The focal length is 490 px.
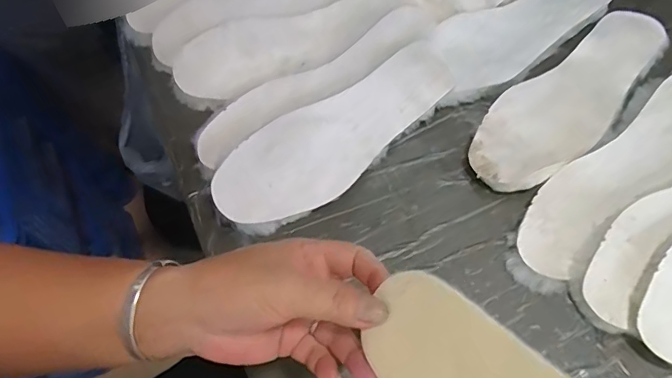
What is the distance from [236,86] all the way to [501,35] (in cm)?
28.8

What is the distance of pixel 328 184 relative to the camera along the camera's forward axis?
0.448 metres

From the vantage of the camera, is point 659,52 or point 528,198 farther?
point 659,52

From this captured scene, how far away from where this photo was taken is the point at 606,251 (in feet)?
1.282

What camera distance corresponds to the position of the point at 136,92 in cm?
64.1

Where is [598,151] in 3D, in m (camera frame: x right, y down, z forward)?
(0.241, -0.034, 0.449)

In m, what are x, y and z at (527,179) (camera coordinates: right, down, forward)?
(0.171, -0.008, 0.438)

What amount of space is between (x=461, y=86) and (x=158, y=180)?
47.6 centimetres

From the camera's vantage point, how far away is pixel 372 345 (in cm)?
27.5

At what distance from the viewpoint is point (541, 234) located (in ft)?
1.368

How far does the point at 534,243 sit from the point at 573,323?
0.069 metres

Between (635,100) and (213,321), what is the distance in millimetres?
449

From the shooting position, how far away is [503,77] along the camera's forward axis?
505mm

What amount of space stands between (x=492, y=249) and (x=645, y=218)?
0.410 ft

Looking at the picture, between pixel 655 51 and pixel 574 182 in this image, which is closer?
pixel 574 182

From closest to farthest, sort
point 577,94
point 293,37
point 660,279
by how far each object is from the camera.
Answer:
point 660,279
point 577,94
point 293,37

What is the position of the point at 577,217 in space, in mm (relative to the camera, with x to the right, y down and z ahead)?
(210, 25, 428)

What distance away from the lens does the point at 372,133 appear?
46.7 cm

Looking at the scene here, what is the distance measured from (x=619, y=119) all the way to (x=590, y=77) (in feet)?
0.182

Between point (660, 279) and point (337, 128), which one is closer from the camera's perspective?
point (660, 279)

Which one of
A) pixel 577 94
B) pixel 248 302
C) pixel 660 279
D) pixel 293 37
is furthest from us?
pixel 293 37

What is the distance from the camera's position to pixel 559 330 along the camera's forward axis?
387 millimetres

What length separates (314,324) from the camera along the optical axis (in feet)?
1.017
